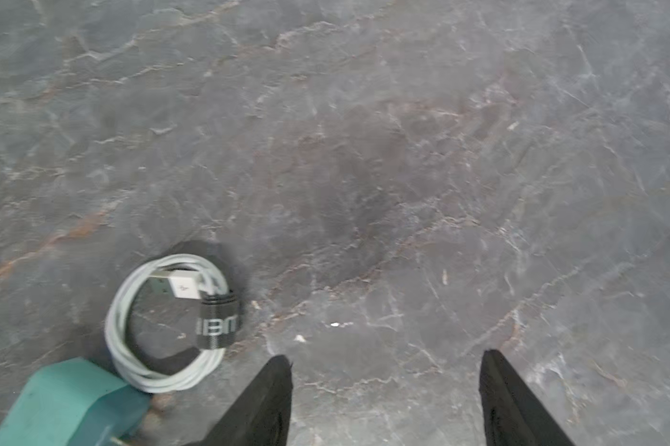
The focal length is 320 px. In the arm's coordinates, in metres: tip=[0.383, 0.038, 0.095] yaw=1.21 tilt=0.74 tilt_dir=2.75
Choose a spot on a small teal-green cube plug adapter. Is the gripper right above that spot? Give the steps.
Small teal-green cube plug adapter: pixel (57, 441)
Going straight down, the gripper lands at: (379, 341)
Gap right in the image ≈ -0.139 m
Gap up in the image ≈ -0.035 m
Image right, in the arm's axes = (cos(yaw), sin(yaw)) = (cos(1.21), sin(1.21)) = (0.353, 0.936)
Image up, in the arm's axes = (-sin(yaw), cos(yaw)) = (-0.936, 0.353)
Move = gap right * image right + gap up * image up = -0.139 * (0.353, 0.936) + (-0.035) * (-0.936, 0.353) = (-0.016, -0.142) m
Goal = tip + move = (0.383, 0.038) + (-0.016, -0.142) = (0.367, -0.104) m
Length of the move = sqrt((-0.016)^2 + (-0.142)^2) = 0.143 m
Lined up (within 0.02 m)? 0.143 >= 0.02, so no
